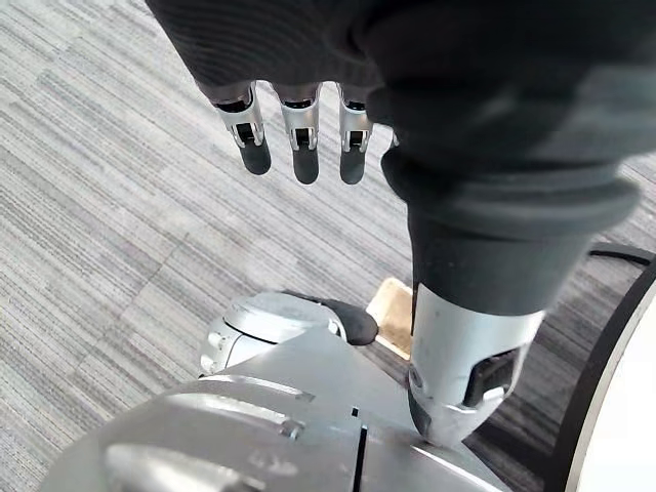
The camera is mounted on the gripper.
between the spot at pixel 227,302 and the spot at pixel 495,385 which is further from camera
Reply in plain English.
The spot at pixel 227,302 is the farther one.

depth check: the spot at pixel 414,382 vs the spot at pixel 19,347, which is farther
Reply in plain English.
That would be the spot at pixel 19,347.

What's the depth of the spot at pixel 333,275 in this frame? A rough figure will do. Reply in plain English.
Looks like 22 inches.

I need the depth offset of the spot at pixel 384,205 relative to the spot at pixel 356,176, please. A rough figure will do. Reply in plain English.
Roughly 15 inches.

